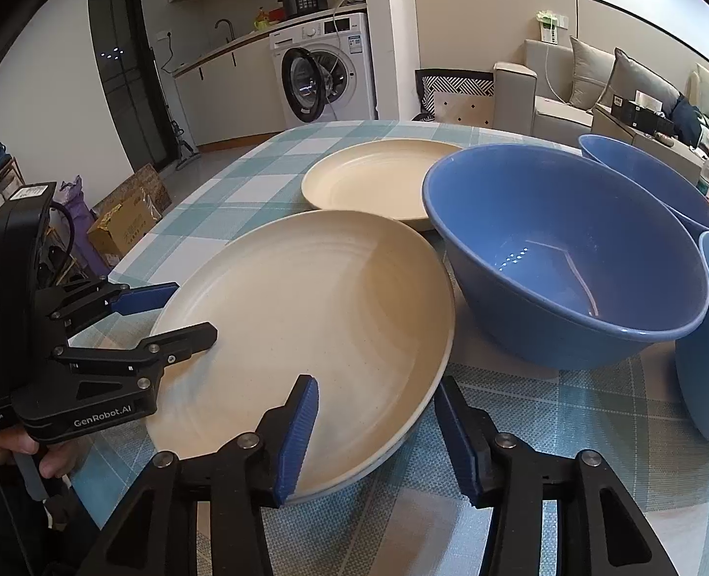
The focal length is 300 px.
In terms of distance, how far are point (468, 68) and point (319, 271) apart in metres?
2.087

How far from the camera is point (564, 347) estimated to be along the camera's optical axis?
9.5 centimetres

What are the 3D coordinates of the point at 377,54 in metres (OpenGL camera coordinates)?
(0.093, 1.274, -1.259)

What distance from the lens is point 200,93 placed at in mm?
1856

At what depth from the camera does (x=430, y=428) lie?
0.140m

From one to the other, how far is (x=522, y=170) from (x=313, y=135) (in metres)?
0.438

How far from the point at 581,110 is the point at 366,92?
120.7 cm

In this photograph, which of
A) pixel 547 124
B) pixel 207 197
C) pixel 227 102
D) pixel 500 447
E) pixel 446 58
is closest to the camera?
pixel 500 447

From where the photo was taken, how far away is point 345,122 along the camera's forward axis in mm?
548

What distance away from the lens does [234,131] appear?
6.794ft

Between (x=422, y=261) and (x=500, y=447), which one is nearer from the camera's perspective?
(x=500, y=447)

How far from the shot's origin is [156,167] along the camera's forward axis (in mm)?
2049

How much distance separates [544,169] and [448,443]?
0.643 ft

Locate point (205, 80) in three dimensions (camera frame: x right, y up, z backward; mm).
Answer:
(-1220, 1673, -1750)

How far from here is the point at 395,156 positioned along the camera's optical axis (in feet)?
1.148

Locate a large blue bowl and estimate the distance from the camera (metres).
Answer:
[567,270], 0.174 metres

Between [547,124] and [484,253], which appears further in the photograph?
[547,124]

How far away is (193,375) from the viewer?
0.550 ft
